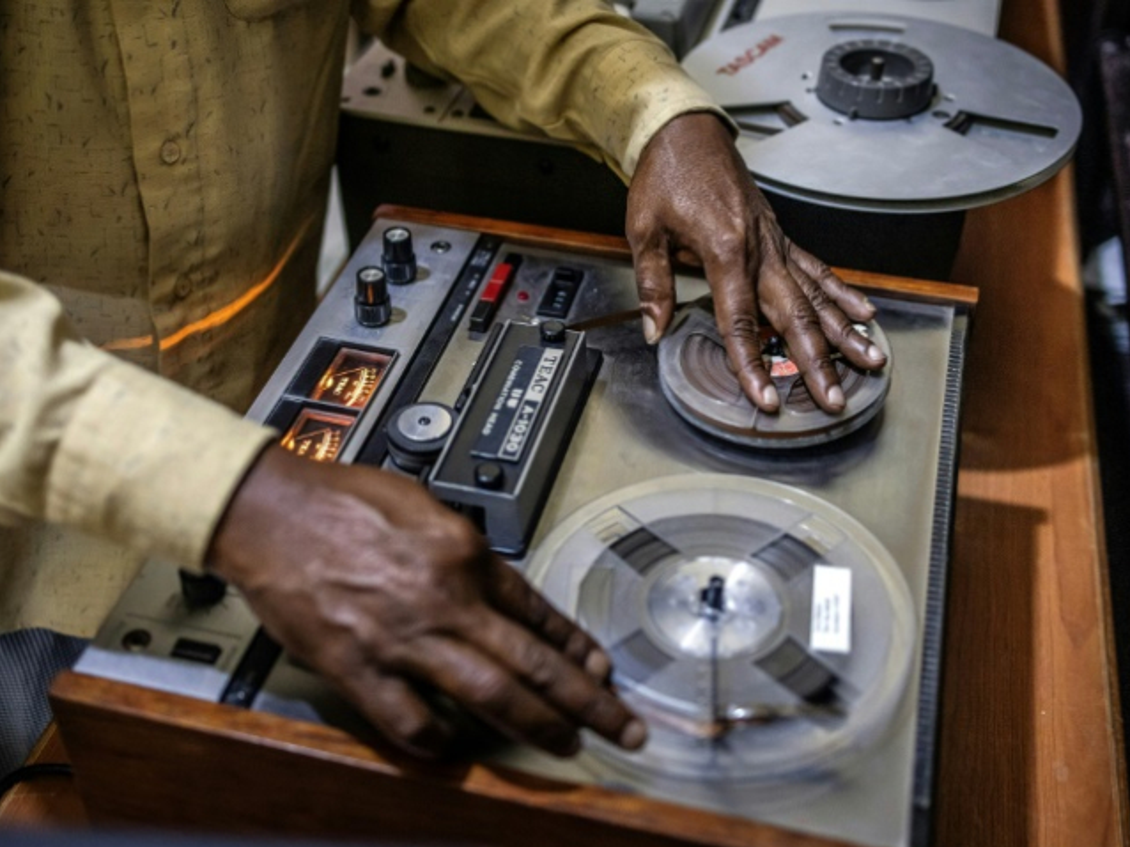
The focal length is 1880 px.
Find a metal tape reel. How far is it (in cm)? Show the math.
Position in the image: (904, 151)
Endpoints: (684, 66), (1077, 137)
Apparent span = √((1077 - 684)² + (137 - 66)²) = 399 px
True span ≈ 26.8 cm
Distance from the camera = focal length × true span / apparent span = 1880 × 26.8 / 399 = 126.3 cm
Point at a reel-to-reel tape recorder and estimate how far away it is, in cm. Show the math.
Position in the image: (633, 521)
Endpoints: (257, 408), (937, 613)
Apparent span = √((937 - 257)² + (613 - 408)²) = 710 px
True span ≈ 36.0 cm
Distance from the camera = focal length × true span / apparent span = 1880 × 36.0 / 710 = 95.3 cm
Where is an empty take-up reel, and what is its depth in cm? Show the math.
Position in the image: (732, 406)
Endpoints: (659, 371), (882, 406)
Apparent span = √((882 - 659)² + (406 - 371)²) = 226 px
True span ≈ 12.2 cm
Distance from the camera = focal length × true span / apparent span = 1880 × 12.2 / 226 = 101.5 cm
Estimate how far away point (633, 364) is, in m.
1.070
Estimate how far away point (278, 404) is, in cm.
102.5
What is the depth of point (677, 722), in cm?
85.9
